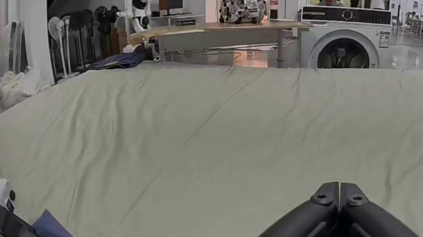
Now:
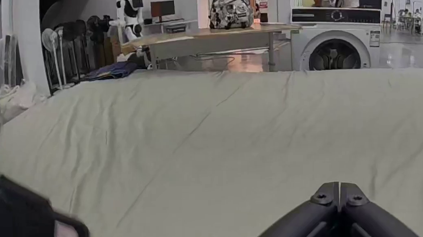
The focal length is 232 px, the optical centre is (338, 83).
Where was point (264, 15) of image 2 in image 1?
[274, 12]
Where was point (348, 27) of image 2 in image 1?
[358, 27]
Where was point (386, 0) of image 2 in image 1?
[394, 2]
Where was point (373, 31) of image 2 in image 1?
[383, 31]
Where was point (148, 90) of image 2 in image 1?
[156, 81]
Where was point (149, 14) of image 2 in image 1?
[157, 7]
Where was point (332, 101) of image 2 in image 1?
[344, 99]
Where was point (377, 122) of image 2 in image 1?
[390, 121]
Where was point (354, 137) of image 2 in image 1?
[368, 135]
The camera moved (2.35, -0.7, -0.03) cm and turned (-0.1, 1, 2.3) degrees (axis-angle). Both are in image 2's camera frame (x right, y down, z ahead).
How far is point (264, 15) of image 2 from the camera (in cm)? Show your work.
In image 1: (274, 12)
Lens distortion: too large to triangulate
Depth by eye: about 160.6 cm
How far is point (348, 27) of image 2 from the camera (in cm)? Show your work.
In image 1: (358, 27)
Lens distortion: small
With the camera's turn undone = (358, 27) rotated by (0.1, -1, -2.3) degrees = (352, 26)
Shift in x = 352 - 348 = 4 px, too small to triangulate
Depth by eye: about 145.5 cm
